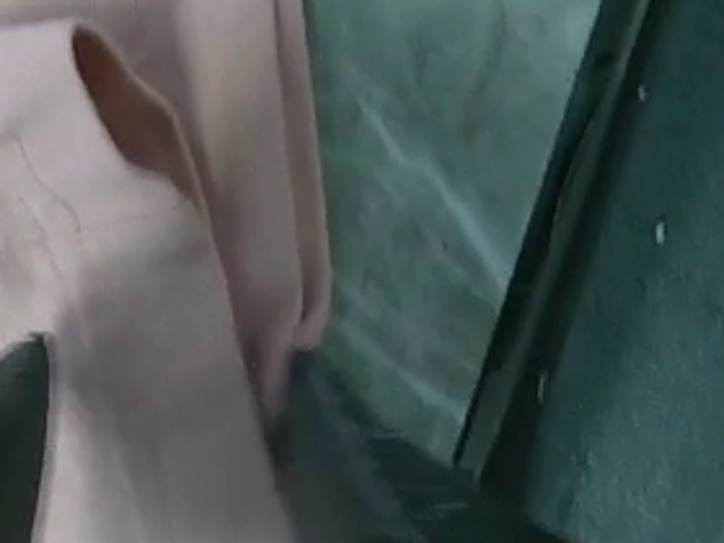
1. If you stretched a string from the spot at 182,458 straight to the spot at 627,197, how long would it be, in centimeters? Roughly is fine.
8 centimeters
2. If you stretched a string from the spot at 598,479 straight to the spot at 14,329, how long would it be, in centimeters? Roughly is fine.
9 centimeters
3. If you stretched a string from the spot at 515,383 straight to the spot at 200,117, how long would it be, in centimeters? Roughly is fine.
6 centimeters
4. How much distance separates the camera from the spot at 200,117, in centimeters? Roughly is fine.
15 centimeters
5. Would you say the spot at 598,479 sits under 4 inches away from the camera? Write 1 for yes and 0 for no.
0
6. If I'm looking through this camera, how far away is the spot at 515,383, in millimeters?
151 millimeters
